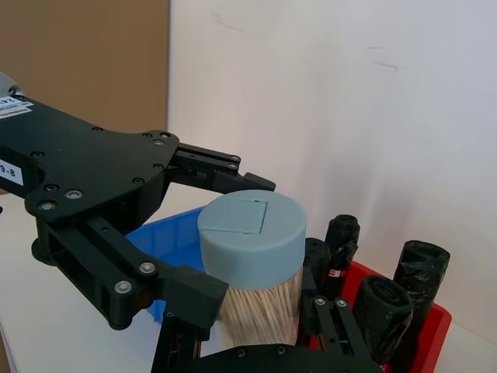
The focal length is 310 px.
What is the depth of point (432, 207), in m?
0.460
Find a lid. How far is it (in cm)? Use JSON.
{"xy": [251, 229], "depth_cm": 12.4}
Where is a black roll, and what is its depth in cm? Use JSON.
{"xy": [384, 303], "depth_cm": 25.2}
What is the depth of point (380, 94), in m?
0.476
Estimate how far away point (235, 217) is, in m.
0.132
